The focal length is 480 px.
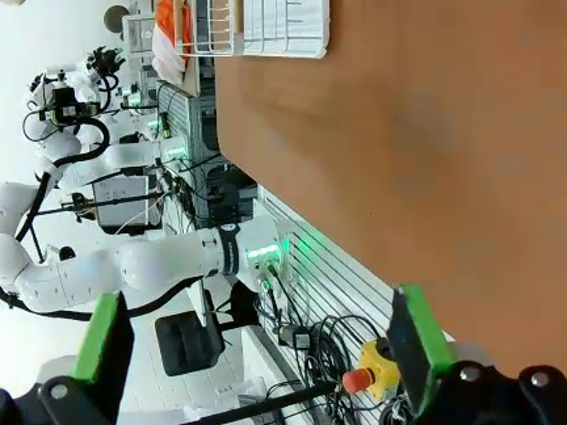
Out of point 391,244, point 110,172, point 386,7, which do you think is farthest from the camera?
point 110,172

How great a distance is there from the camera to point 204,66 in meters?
2.10

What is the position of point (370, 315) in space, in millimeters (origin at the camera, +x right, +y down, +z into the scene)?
(154, 182, 821)

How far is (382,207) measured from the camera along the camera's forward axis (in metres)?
0.59

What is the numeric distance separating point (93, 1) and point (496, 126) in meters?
4.65

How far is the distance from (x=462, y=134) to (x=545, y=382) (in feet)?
1.24

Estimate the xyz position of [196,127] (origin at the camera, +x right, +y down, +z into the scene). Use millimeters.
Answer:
(-399, -386, 2135)

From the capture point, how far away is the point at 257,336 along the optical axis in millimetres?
1465

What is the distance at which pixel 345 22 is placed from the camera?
0.59 m

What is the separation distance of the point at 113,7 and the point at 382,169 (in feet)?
14.03

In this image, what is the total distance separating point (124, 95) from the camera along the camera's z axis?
409.6cm

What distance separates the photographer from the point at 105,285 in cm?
102.3

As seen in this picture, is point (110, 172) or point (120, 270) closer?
point (120, 270)

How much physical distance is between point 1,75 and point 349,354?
4497 mm

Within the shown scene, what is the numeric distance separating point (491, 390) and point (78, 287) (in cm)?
103.3

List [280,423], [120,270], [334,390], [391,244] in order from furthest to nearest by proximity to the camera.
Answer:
[280,423] → [120,270] → [334,390] → [391,244]

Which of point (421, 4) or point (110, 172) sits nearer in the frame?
point (421, 4)

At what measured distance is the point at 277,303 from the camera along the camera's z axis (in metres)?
1.22

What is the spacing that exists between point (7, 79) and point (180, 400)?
3.40 m

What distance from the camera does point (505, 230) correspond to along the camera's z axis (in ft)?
1.32

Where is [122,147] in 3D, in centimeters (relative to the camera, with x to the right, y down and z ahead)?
(-74.0, -29.5, 209.7)

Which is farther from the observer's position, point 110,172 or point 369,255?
point 110,172

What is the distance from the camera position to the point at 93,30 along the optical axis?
4.18 metres
